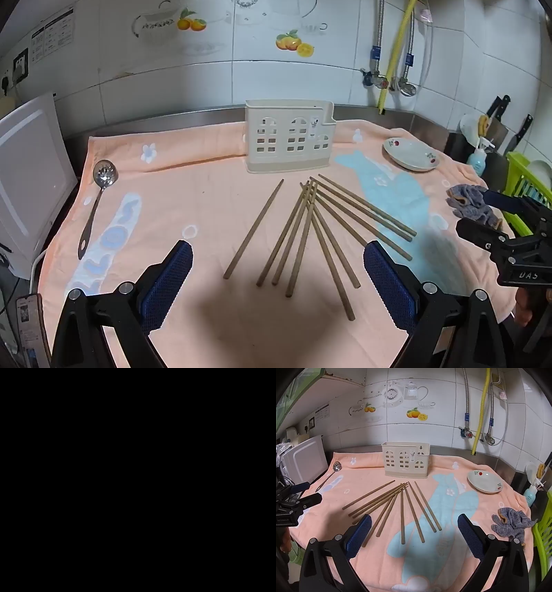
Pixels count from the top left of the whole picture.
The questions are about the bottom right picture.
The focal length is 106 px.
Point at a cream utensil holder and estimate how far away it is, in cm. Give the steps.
Location: (406, 460)
Opposite edges: (383, 459), (428, 460)
Apparent size = sqrt((428 - 383)**2 + (460 - 459)**2) = 45 px
Real size ~ 18.7 cm
Depth = focal length * real size / apparent size = 106 * 18.7 / 45 = 44.0 cm
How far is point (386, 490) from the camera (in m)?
0.385
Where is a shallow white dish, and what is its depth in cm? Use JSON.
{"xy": [484, 482], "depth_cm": 42.5}
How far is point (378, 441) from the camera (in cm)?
50.7
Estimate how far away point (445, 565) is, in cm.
17.1
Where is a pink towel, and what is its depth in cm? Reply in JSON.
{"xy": [379, 557], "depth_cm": 18.5}
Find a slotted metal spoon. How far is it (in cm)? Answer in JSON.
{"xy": [334, 470], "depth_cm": 51.2}
